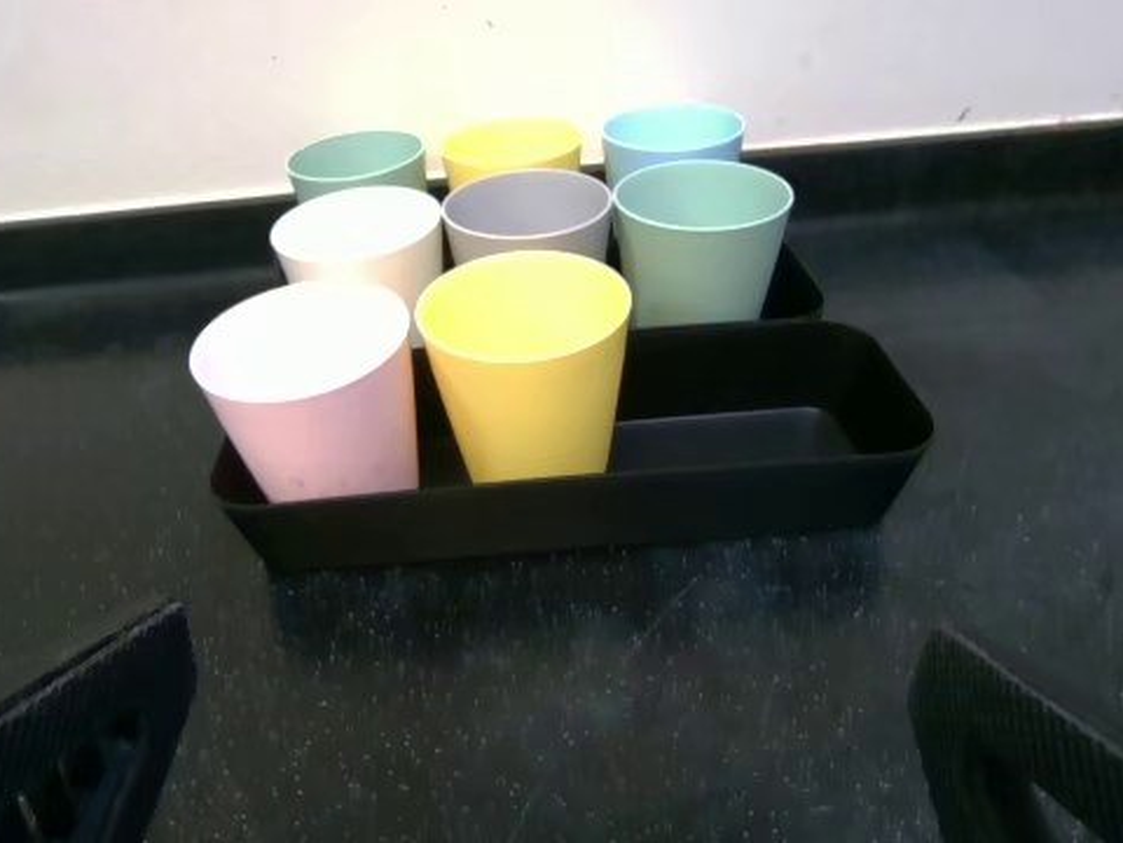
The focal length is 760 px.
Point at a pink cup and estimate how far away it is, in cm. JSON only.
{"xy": [328, 446], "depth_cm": 24.9}
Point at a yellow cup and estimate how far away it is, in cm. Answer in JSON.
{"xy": [520, 314], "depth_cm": 29.5}
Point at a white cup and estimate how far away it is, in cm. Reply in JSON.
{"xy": [359, 235], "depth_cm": 34.5}
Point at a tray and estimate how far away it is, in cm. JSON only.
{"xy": [775, 425], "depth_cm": 32.8}
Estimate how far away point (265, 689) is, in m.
0.254
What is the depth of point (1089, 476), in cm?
29.8
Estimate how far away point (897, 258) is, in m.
0.442
